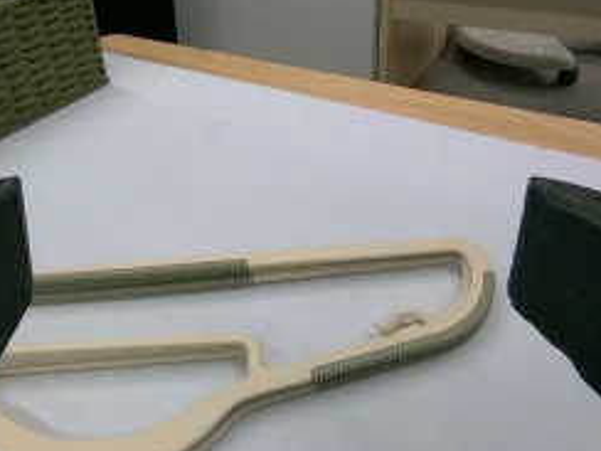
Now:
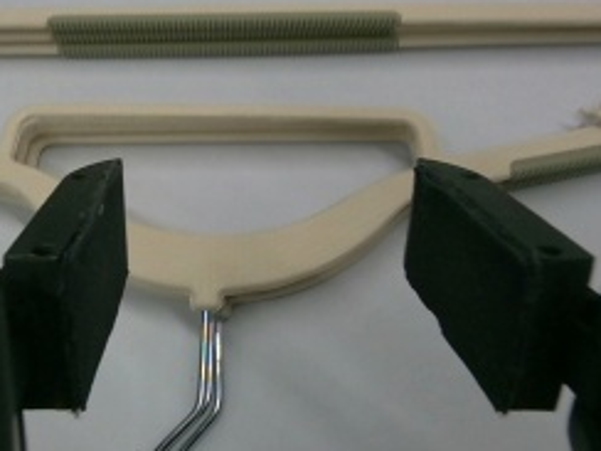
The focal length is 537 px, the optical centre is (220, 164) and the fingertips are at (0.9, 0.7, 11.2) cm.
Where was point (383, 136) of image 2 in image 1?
[231, 354]
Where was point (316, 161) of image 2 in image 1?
[181, 376]
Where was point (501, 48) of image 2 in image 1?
[326, 277]
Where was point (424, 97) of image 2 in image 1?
[268, 319]
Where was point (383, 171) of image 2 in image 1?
[230, 380]
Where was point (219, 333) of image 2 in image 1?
out of view
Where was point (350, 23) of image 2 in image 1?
[215, 268]
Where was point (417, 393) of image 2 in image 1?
out of view
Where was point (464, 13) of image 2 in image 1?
[298, 254]
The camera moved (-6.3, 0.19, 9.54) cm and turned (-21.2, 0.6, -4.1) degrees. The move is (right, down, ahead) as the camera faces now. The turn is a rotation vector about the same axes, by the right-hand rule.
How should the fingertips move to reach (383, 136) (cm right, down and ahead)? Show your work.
In image 1: (231, 354)
Lens distortion: small
Corrected for the turn = (231, 354) rotated by (21.2, -0.6, 4.1) degrees = (219, 148)
Shift in x = 219 - 383 = -164 px
Pixels from centre = 219 - 220 = -1 px
Depth = (focal length * move right - pixels from centre * move ahead) / shift = (537 * (-6.3) - (-1) * 9.54) / (-164) = (-3383.1 - (-9.54)) / (-164) = -3373.56 / (-164) = 20.6 cm
Right of the camera = (x - centre x) * depth / focal length = (383 - 220) * 20.6 / 537 = 6.3 cm
Down from the camera = (y - centre y) * depth / focal length = (136 - 164) * 20.6 / 537 = -1.1 cm
Offset = (right, down, depth) - fingertips = (6.3, -1.1, 20.6) - (0.9, 0.7, 11.2) = (5.4, -1.8, 9.4) cm
If I closed now, would that point be between the fingertips? no
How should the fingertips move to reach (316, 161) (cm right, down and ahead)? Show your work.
In image 1: (181, 376)
Lens distortion: small
Corrected for the turn = (181, 376) rotated by (21.2, -0.6, 4.1) degrees = (171, 164)
Shift in x = 171 - 316 = -145 px
Pixels from centre = 171 - 220 = -49 px
Depth = (focal length * move right - pixels from centre * move ahead) / shift = (537 * (-6.3) - (-49) * 9.54) / (-145) = (-3383.1 - (-467.46)) / (-145) = -2915.64 / (-145) = 20.1 cm
Right of the camera = (x - centre x) * depth / focal length = (316 - 220) * 20.1 / 537 = 3.6 cm
Down from the camera = (y - centre y) * depth / focal length = (161 - 164) * 20.1 / 537 = -0.1 cm
Offset = (right, down, depth) - fingertips = (3.6, -0.1, 20.1) - (0.9, 0.7, 11.2) = (2.7, -0.8, 8.9) cm
If I closed now, would that point be between the fingertips? no
